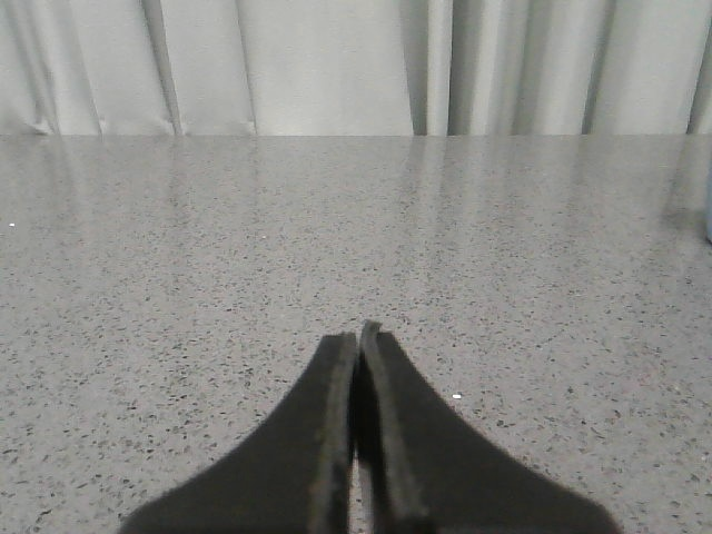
Operator: Range to pixel (344, 67)? Roughly is fine. Say it as you would aloud.
Robot: Six hundred forty millimetres.
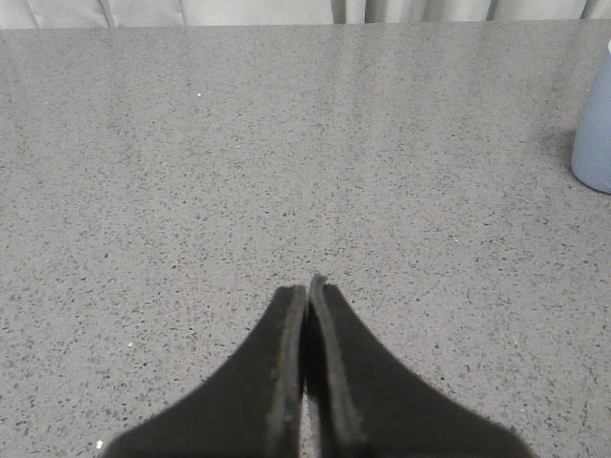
Operator: Range to pixel (125, 281)? Roughly is fine. Say it as you would aloud.
Robot: Three hundred three millimetres.
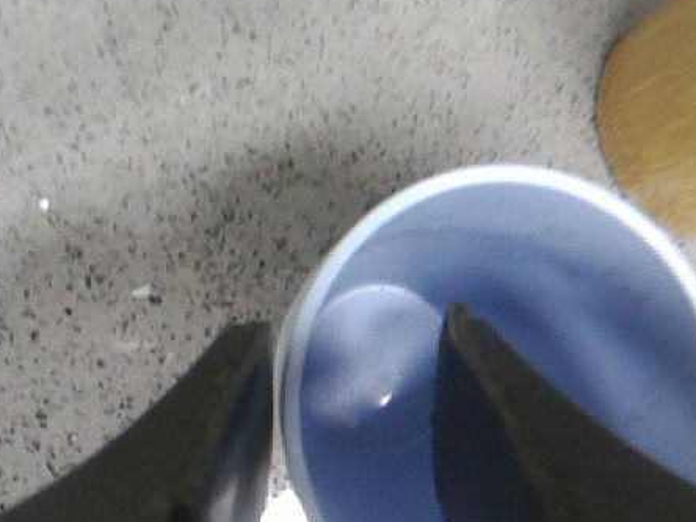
Operator: Range to pixel (471, 375)? Roughly is fine. Say it as you would aloud.
Robot: One hundred two millimetres.
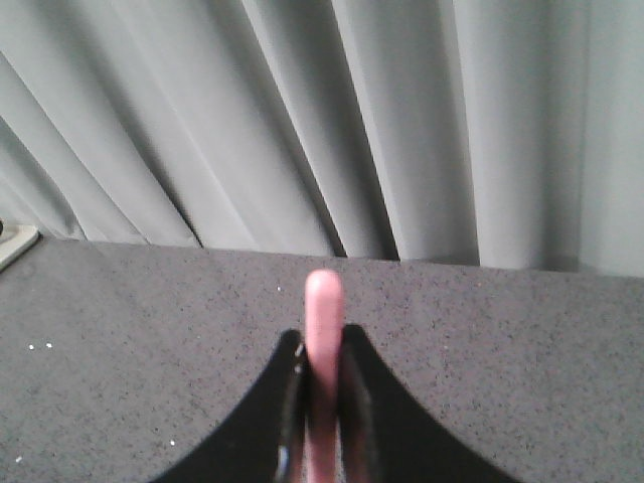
Operator: Range to pixel (248, 340)? Roughly is fine. Say it as you would aloud.
Robot: Four hundred ninety-six millimetres.
